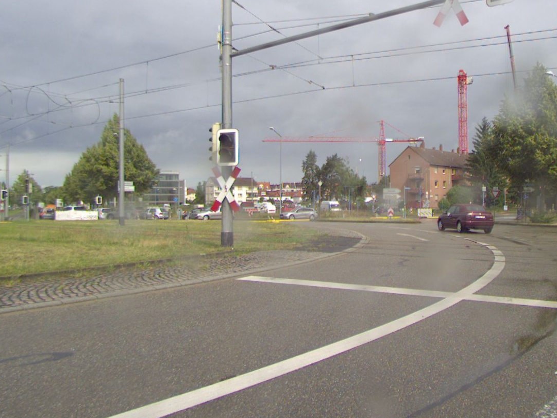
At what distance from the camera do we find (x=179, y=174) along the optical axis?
13972 millimetres

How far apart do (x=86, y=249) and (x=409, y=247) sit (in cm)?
864

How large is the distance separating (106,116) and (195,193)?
67850 millimetres

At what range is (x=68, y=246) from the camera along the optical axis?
1321cm

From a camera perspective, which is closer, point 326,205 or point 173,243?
point 173,243

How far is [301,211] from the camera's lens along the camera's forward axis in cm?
5816

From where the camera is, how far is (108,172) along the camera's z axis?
76.4 meters

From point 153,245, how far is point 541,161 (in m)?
32.5

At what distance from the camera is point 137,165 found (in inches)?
3061

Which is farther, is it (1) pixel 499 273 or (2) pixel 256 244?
(2) pixel 256 244

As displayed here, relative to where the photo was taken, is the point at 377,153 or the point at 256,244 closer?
the point at 256,244

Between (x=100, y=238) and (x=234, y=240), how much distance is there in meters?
3.96

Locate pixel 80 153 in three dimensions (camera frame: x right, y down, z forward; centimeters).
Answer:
(-2845, -771, 7518)

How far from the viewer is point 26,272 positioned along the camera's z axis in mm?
9059

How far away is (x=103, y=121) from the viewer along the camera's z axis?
77.5m

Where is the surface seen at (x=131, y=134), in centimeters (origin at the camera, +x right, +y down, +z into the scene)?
(-2145, -1065, 7589)

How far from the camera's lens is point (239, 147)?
559 inches

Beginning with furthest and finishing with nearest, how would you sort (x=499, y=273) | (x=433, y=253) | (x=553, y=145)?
1. (x=553, y=145)
2. (x=433, y=253)
3. (x=499, y=273)

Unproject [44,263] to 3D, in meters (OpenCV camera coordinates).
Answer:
(-4.27, 0.95, 9.66)

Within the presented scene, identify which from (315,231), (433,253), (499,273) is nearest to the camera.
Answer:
(499,273)

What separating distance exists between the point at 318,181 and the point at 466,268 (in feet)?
138

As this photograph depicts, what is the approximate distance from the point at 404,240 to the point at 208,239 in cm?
657

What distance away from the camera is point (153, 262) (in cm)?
1092
